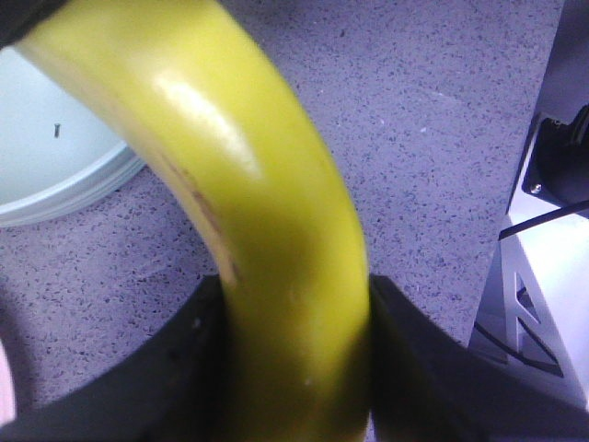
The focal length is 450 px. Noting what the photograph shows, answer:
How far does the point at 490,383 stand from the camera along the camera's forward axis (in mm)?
68

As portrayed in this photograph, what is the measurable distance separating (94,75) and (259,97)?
0.030 meters

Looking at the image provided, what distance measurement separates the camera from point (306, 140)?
0.292ft

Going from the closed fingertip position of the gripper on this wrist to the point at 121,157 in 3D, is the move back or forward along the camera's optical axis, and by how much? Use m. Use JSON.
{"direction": "forward", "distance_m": 0.078}

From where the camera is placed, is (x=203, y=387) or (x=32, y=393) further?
(x=32, y=393)

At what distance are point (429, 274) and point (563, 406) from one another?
0.727 ft

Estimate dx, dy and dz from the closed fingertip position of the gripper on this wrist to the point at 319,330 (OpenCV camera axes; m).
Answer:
(0.005, -0.008, -0.027)

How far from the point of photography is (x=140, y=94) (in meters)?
0.081

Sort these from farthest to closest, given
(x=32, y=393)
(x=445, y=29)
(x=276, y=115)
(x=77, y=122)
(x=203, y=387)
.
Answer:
(x=445, y=29) > (x=77, y=122) > (x=32, y=393) > (x=276, y=115) > (x=203, y=387)

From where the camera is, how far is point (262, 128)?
0.274ft

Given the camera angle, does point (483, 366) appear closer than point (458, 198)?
Yes

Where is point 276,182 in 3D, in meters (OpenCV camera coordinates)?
(-0.003, -0.004, 0.085)

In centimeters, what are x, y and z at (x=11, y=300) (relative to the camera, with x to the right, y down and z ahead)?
(-16.1, 5.6, 26.0)

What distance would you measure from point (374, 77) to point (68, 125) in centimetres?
20.5

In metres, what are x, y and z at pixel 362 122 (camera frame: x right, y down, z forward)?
(0.046, -0.054, 0.310)

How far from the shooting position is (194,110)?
0.081 m

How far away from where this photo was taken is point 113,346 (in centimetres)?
25.7

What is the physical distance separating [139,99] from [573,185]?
16.27 inches

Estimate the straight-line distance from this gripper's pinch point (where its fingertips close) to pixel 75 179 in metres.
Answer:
0.120

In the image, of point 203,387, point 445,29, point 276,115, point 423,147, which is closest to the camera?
point 203,387

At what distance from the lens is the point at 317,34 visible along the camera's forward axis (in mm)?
330

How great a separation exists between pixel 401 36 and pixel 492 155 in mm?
108

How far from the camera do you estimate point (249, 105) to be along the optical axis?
0.272ft

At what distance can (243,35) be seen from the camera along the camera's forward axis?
0.087 meters

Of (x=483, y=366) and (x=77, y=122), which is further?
(x=77, y=122)

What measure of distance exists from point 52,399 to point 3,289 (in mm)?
68

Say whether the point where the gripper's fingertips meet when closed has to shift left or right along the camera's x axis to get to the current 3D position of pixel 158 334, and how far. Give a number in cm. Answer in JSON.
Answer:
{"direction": "left", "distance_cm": 2.5}
